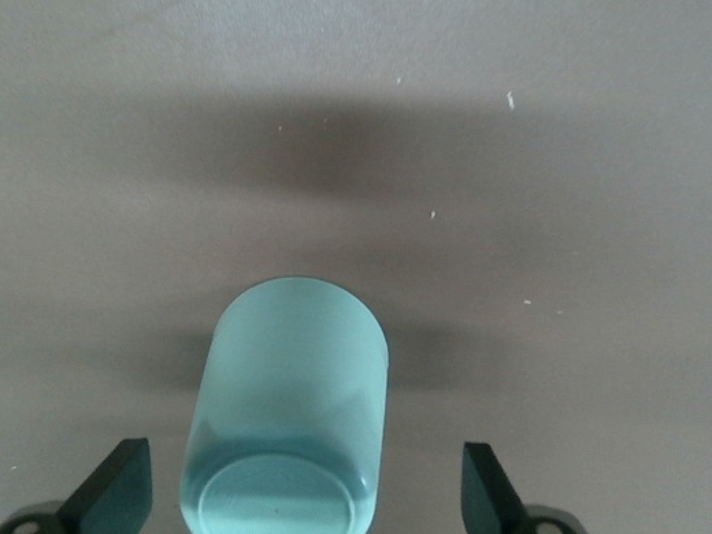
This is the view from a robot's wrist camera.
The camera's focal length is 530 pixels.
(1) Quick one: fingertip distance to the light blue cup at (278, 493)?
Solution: 0.023 metres
